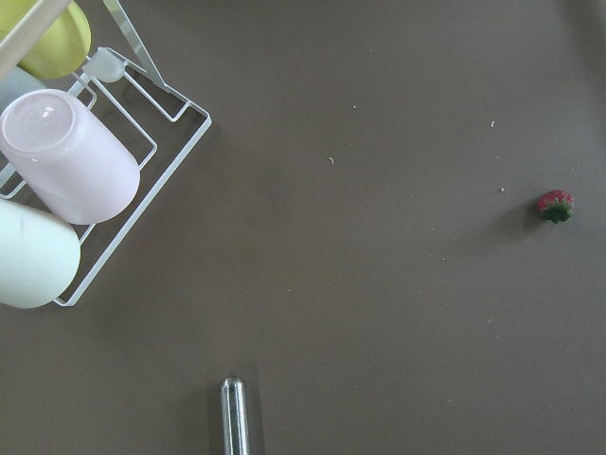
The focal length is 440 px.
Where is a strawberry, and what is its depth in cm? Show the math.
Pixel: (556, 204)
Edge pixels: (555, 190), (555, 222)
Span in pixels = 222 - 190 = 32 px
Actual span ≈ 3.2 cm
Depth = focal length × actual span / span in pixels = 440 × 3.2 / 32 = 44.0 cm
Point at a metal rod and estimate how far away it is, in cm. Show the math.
Pixel: (232, 388)
Edge pixels: (223, 417), (246, 415)
Span in pixels = √((246 - 223)² + (417 - 415)²) = 23 px
Actual span ≈ 2.1 cm
Depth = focal length × actual span / span in pixels = 440 × 2.1 / 23 = 40.2 cm
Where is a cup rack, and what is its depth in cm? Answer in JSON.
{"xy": [144, 201], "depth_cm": 42.6}
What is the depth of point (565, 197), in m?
0.423
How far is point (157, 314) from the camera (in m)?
0.415
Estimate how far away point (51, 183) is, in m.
0.291
